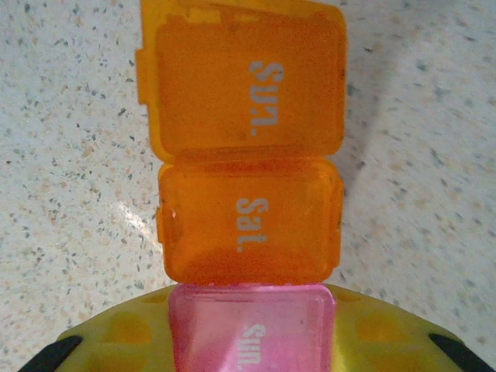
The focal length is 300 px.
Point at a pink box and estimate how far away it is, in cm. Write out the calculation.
Position in the image: (249, 328)
Edge pixels: (170, 328), (332, 328)
Size in pixels = 332 - 170 = 162 px
True size: about 3.7 cm
Distance = focal length * true size / size in pixels = 300 * 3.7 / 162 = 6.9 cm
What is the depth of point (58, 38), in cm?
14.1
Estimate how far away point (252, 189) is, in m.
0.064
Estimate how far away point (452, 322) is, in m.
0.108
